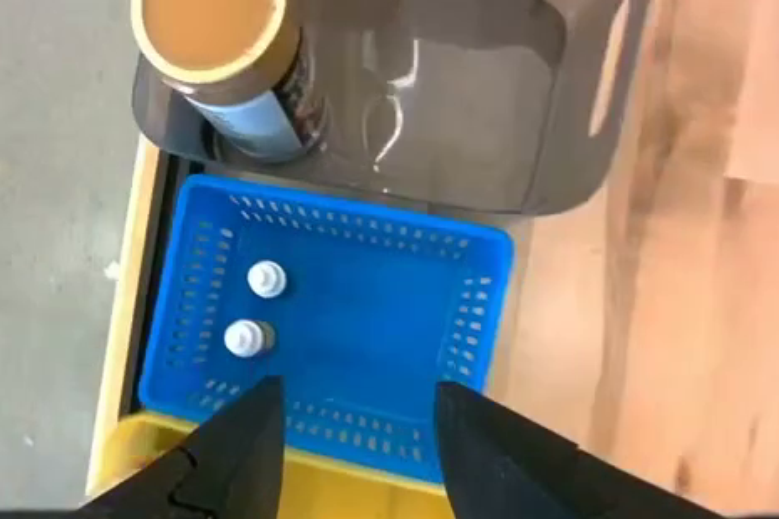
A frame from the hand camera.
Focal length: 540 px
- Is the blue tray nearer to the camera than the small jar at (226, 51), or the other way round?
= small jar
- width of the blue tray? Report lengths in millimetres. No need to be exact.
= 152
